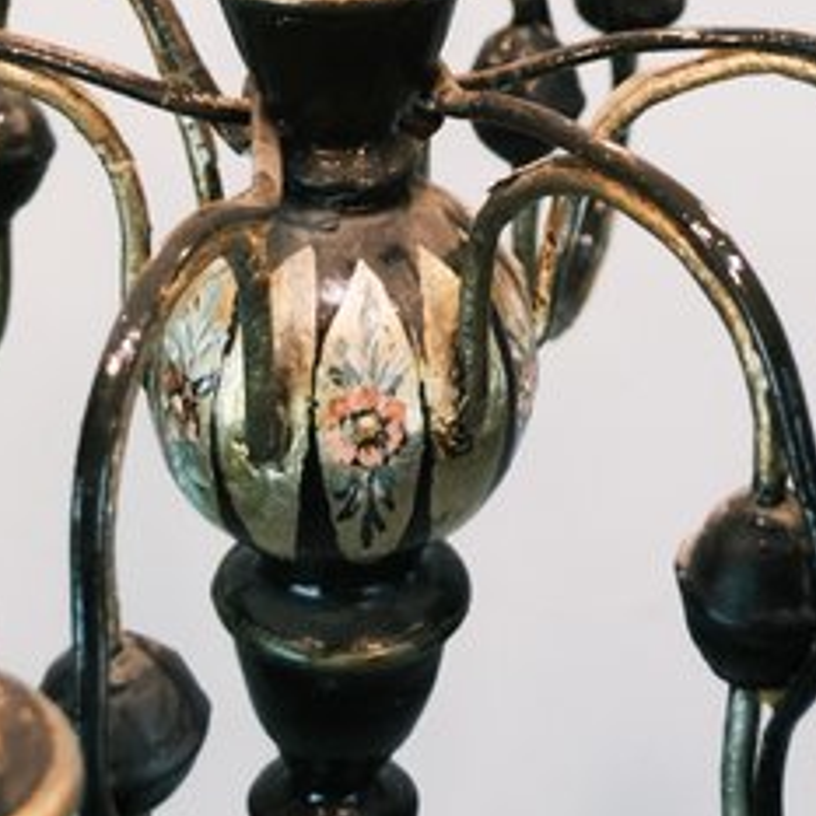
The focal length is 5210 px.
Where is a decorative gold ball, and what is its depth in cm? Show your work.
Location: (344, 383)
Endpoints: (176, 478), (523, 281)
Apparent size = sqrt((523 - 176)**2 + (478 - 281)**2) = 399 px
Real size ~ 6.3 cm
Depth = focal length * real size / apparent size = 5210 * 6.3 / 399 = 82.3 cm
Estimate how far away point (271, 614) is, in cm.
84.7
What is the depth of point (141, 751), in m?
0.716
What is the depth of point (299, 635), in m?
0.842
